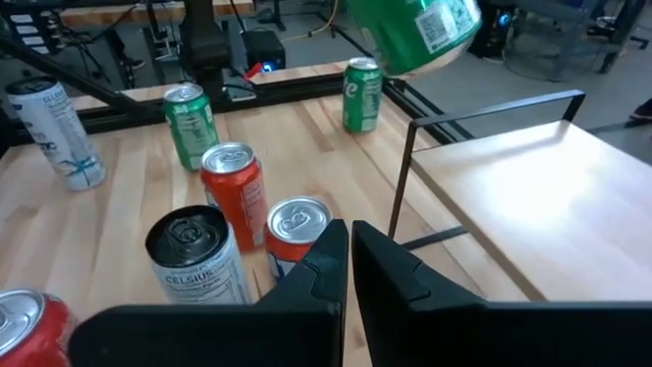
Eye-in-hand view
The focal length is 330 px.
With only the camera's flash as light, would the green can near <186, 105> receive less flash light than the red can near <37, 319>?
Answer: Yes
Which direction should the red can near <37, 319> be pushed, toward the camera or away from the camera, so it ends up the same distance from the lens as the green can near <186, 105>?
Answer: Away from the camera
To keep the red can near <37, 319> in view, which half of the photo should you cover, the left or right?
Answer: Right
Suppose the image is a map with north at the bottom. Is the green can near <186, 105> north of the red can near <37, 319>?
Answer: No
